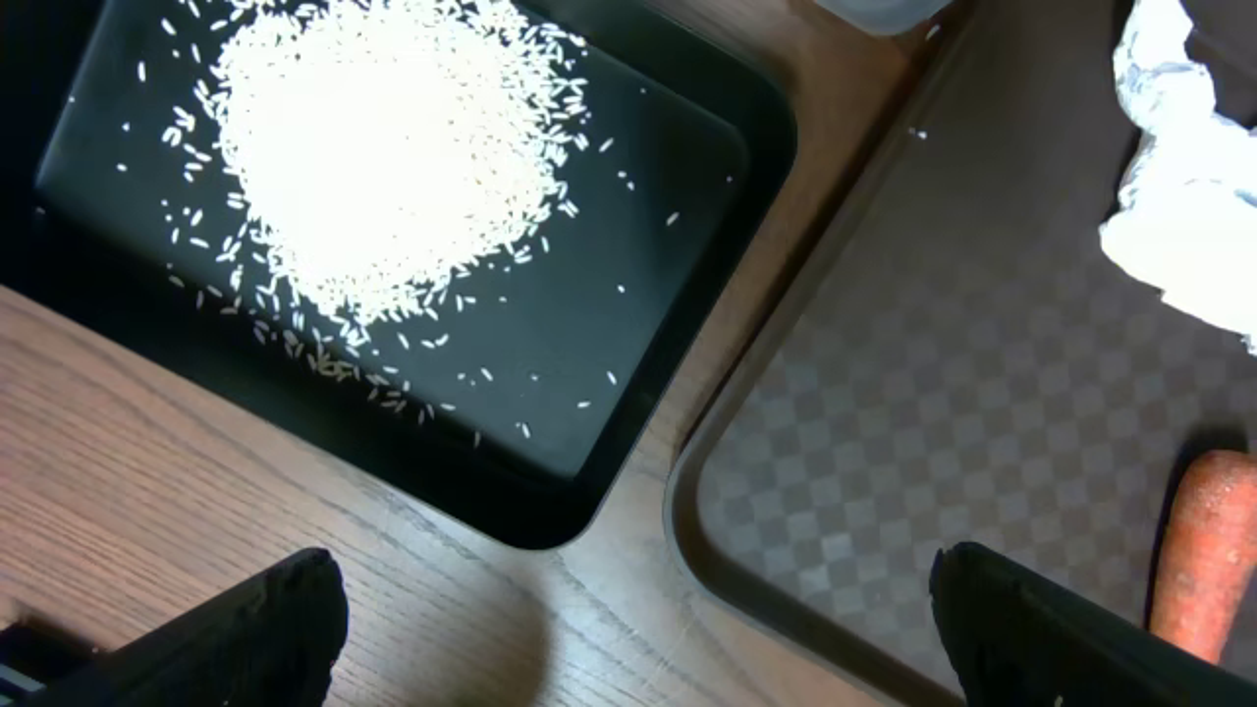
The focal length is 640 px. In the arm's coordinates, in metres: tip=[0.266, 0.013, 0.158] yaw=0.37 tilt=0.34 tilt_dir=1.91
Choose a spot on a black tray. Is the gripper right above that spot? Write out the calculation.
Black tray: at (692, 110)
Spot straight below the gripper: (628, 391)
Gap right in the picture ≈ 0.023 m
Gap up in the picture ≈ 0.110 m
Picture right, in the arm's axes = (cos(yaw), sin(yaw)) = (cos(0.37), sin(0.37)) = (0.932, 0.362)
Picture up, in the arm's axes = (-sin(yaw), cos(yaw)) = (-0.362, 0.932)
Move = gap right × picture right + gap up × picture up = 0.023 × (0.932, 0.362) + 0.110 × (-0.362, 0.932) = (-0.018, 0.111) m
Goal = tip + move = (0.266, 0.013) + (-0.018, 0.111) = (0.248, 0.124) m
Distance to move = √((-0.018)² + 0.111²) = 0.112 m
Lined up (within 0.02 m)? 0.112 ≥ 0.02, so no
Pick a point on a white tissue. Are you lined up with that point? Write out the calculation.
White tissue: at (1181, 234)
Spot straight below the gripper: (628, 391)
Gap right in the picture ≈ 0.211 m
Gap up in the picture ≈ 0.064 m
Picture right, in the arm's axes = (cos(yaw), sin(yaw)) = (cos(0.37), sin(0.37)) = (0.932, 0.362)
Picture up, in the arm's axes = (-sin(yaw), cos(yaw)) = (-0.362, 0.932)
Move = gap right × picture right + gap up × picture up = 0.211 × (0.932, 0.362) + 0.064 × (-0.362, 0.932) = (0.173, 0.136) m
Goal = tip + move = (0.266, 0.013) + (0.173, 0.136) = (0.439, 0.149) m
Distance to move = √(0.173² + 0.136²) = 0.220 m
Lined up (within 0.02 m)? 0.220 ≥ 0.02, so no
